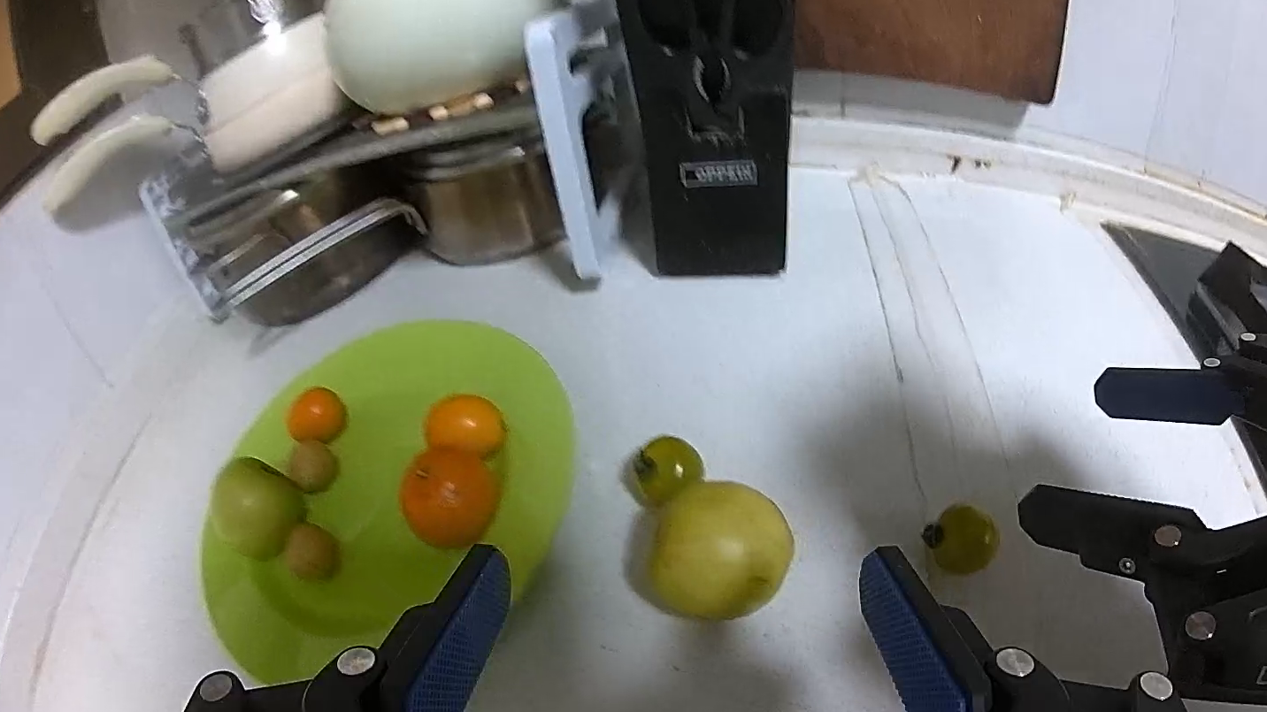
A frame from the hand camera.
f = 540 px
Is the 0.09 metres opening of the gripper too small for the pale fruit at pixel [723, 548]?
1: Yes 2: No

2

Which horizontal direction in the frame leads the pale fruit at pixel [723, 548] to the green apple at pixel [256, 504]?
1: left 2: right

1

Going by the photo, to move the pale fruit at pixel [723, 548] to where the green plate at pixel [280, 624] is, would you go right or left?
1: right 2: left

2

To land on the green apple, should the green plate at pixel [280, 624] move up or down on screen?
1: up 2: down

1

